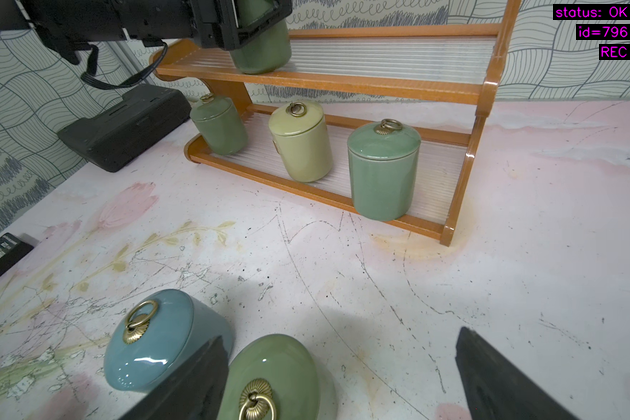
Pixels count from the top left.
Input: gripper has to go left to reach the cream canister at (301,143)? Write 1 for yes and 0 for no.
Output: 1
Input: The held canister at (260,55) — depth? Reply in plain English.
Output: Looks like 27.8 cm.
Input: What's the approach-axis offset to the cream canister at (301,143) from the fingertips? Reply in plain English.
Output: 26.3 cm along the approach axis.
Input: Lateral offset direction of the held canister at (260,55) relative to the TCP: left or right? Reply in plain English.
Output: Left, I think.
